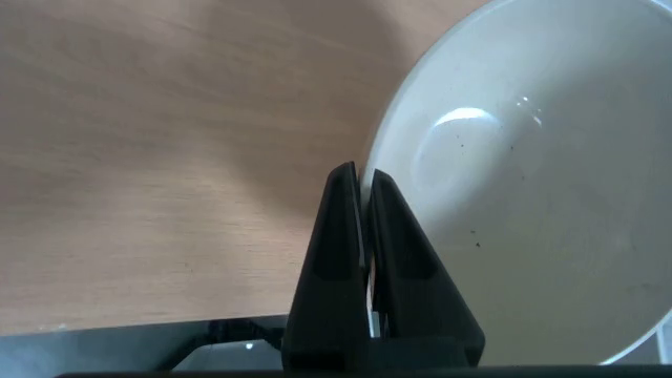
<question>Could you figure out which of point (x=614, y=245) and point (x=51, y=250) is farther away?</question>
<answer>point (x=614, y=245)</answer>
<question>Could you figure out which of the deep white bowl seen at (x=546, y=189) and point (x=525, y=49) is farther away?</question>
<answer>the deep white bowl seen at (x=546, y=189)</answer>
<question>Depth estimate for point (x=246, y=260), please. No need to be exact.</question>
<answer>0.17 m</answer>
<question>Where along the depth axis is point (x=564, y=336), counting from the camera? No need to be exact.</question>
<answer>0.15 m</answer>
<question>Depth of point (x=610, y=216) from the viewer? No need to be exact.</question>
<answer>0.16 m</answer>
